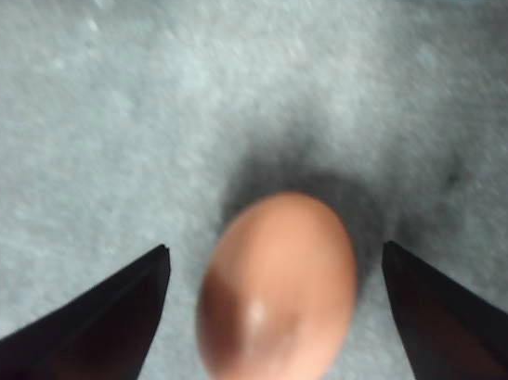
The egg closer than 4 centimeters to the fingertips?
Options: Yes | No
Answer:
Yes
